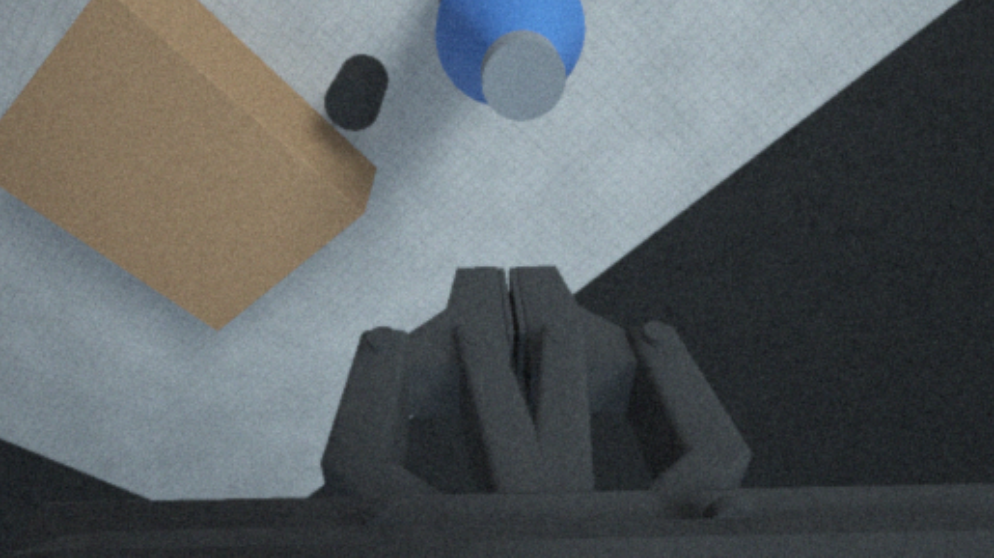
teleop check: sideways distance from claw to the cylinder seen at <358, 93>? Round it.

left by 3 in

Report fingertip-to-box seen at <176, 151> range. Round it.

13 in

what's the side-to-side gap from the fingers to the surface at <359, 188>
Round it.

left by 3 in

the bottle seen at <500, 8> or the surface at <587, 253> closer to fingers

the bottle seen at <500, 8>

